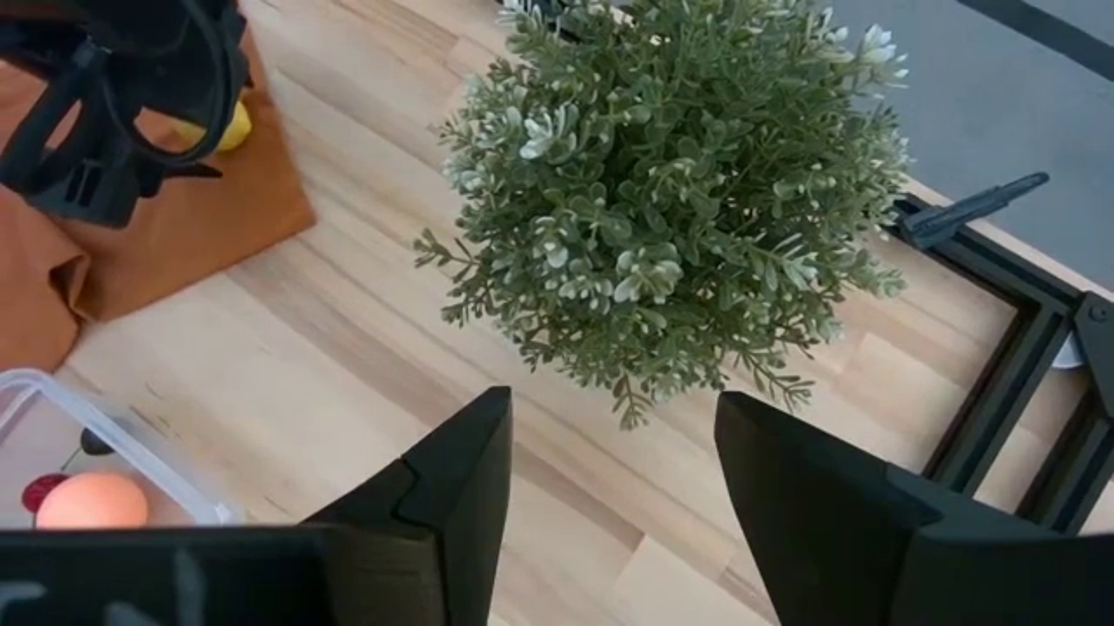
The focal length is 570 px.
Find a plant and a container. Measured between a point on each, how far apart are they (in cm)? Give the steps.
Plant: pixel (674, 167), depth ≈ 17.0 cm
Container: pixel (141, 449), depth ≈ 32.0 cm
Gap in the image plane ≈ 29.5 cm
Depth gap = 32.0 - 17.0 = 15.0 cm
Distance = √(gap in the image plane² + depth gap²) = √(29.5² + 15.0²) = 33.1 cm
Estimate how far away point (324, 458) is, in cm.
36.9
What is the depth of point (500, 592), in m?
0.349
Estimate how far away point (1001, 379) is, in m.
0.332
